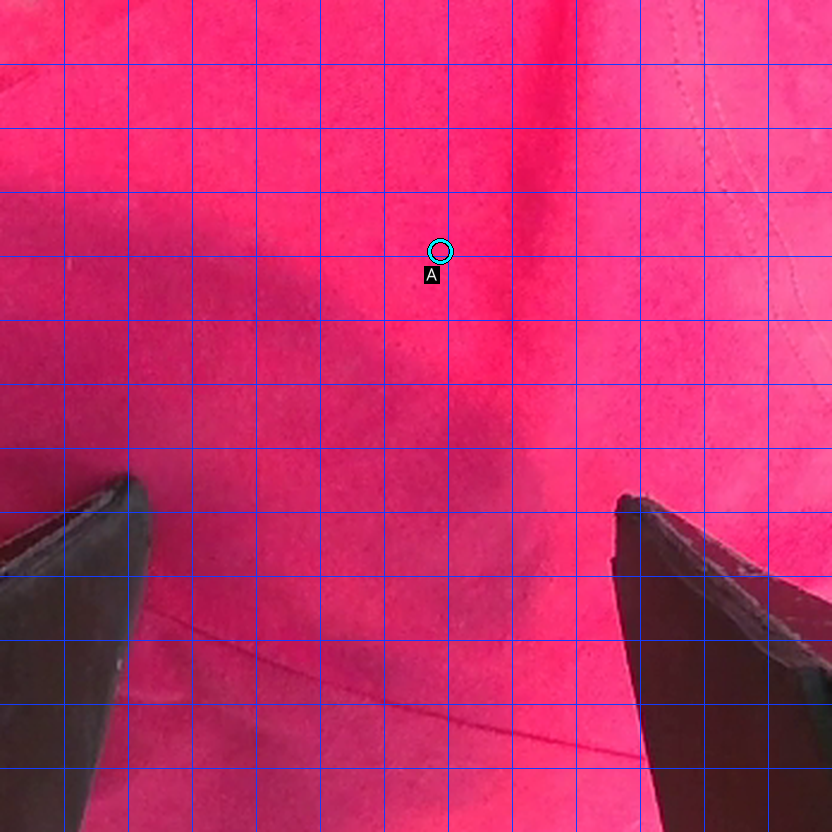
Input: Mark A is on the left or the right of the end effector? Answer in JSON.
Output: {"answer": "right"}
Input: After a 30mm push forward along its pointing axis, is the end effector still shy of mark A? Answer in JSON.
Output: {"answer": true}
